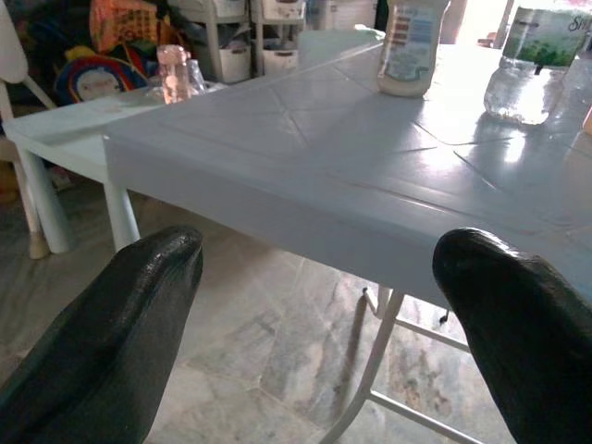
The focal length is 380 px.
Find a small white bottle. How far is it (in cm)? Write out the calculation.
Pixel: (408, 57)
Edge pixels: (384, 42), (435, 50)
Apparent size = √((435 − 384)² + (50 − 42)²) = 52 px
True size ≈ 5.2 cm
Distance = focal length × true size ÷ apparent size = 380 × 5.2 ÷ 52 = 38.0 cm
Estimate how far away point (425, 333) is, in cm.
89.1
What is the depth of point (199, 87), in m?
1.308
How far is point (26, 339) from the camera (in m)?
0.975
